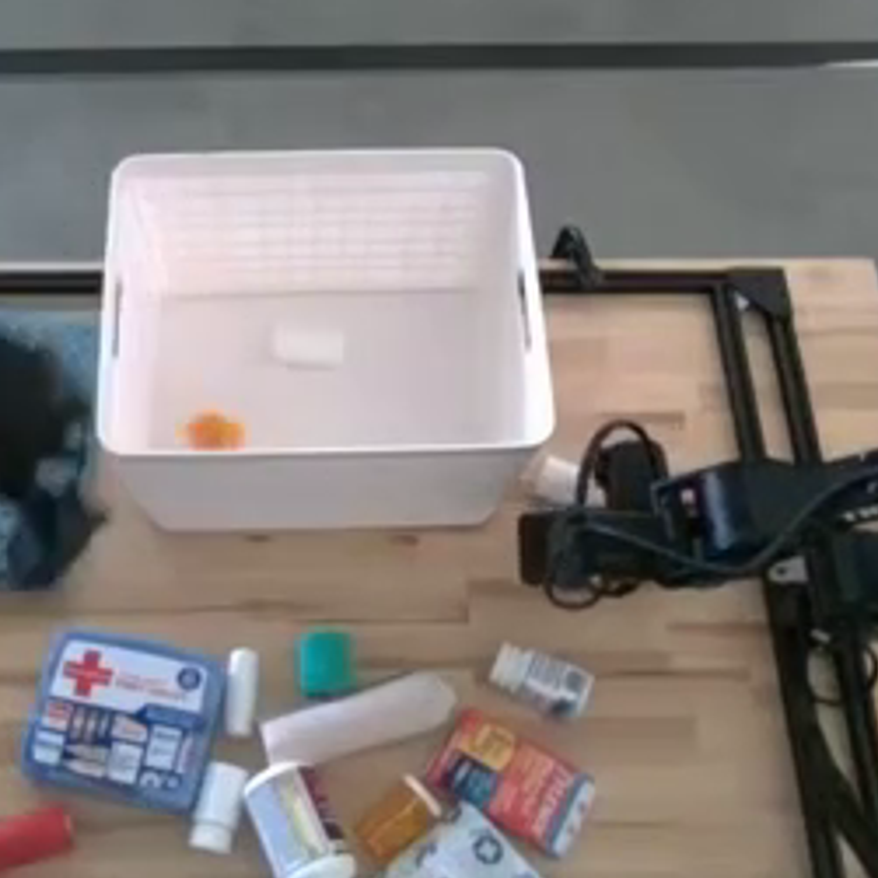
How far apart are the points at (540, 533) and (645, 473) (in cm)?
9.9
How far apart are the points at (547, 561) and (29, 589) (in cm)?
44.3
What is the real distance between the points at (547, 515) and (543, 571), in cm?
4.7
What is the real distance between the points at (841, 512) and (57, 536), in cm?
51.1
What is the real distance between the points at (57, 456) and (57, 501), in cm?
11.9
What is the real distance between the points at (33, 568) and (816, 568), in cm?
64.0
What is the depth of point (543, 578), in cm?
92.2
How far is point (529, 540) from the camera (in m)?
0.923
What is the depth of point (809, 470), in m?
0.761
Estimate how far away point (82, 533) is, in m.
0.675
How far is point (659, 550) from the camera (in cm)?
81.4
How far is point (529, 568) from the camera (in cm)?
92.4
